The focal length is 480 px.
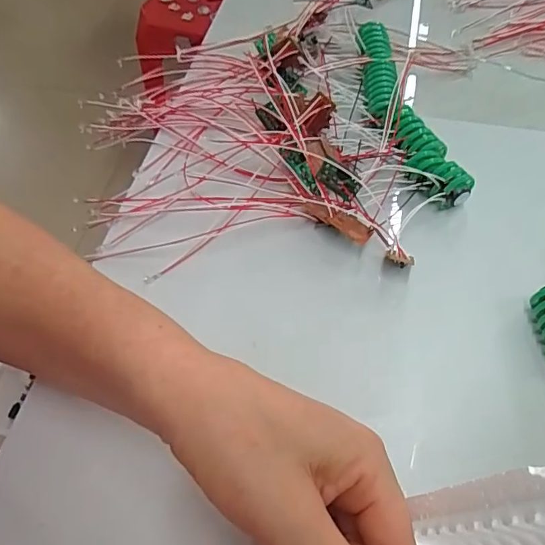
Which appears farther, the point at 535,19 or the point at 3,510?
the point at 535,19

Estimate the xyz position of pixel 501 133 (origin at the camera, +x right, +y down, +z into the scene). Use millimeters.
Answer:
(179, -108, 372)

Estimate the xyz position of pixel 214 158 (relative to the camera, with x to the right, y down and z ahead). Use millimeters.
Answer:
(-39, -78, 352)

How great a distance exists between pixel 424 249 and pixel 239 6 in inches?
25.62

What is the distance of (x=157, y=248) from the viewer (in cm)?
32.8

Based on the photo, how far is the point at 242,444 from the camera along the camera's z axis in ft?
0.549

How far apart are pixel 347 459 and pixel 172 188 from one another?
24.0 centimetres

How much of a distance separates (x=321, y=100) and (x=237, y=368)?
217 millimetres

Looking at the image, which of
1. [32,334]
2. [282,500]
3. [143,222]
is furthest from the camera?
[143,222]

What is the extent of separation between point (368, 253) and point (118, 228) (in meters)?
0.171

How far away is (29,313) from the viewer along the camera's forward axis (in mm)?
223

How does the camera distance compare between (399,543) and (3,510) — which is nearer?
(399,543)

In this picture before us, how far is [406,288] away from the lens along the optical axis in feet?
0.988

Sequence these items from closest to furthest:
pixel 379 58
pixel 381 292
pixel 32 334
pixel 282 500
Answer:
pixel 282 500 < pixel 32 334 < pixel 381 292 < pixel 379 58

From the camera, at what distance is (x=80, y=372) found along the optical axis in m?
0.217

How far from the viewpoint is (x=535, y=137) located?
14.61 inches

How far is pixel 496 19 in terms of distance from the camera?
0.454 metres

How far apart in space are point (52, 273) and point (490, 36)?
0.424 meters

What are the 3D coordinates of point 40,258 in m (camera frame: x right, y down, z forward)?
(-0.104, -0.005, 0.232)

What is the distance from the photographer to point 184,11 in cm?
113.2

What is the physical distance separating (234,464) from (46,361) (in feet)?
0.372

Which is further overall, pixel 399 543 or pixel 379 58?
pixel 379 58

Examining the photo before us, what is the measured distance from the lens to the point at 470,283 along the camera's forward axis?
0.303 meters
